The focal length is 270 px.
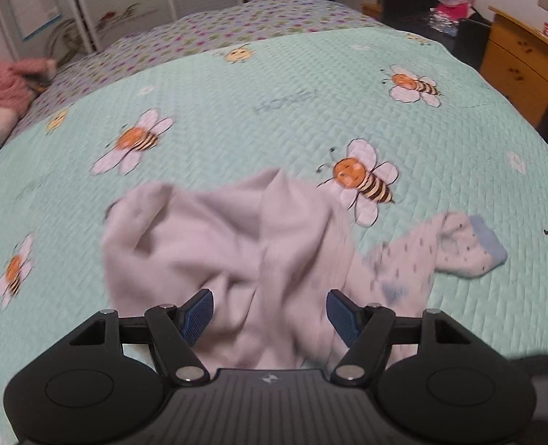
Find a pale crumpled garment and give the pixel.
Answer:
(215, 243)

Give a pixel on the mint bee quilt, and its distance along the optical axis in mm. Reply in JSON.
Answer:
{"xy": [273, 101], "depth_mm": 468}

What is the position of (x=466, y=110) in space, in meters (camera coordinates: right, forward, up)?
(0.400, 0.427, 0.235)

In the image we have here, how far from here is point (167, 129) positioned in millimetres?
452

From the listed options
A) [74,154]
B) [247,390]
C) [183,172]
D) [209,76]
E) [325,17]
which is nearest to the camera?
[247,390]

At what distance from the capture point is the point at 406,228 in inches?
11.56

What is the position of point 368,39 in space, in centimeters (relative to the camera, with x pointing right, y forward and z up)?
(28.8, 65.2, 55.5)

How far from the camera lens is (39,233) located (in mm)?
344

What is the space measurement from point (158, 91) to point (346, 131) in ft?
1.485

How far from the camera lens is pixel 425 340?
70mm

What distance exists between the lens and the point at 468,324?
219 millimetres

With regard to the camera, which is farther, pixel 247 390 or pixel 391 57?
pixel 391 57

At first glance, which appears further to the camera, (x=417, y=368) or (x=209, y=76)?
(x=209, y=76)

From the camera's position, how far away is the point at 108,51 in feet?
3.169

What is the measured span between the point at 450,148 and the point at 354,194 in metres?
0.213

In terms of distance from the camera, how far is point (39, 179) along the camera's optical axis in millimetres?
434

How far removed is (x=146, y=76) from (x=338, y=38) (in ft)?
1.864

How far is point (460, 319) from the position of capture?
22.4 centimetres

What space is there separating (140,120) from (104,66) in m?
0.674
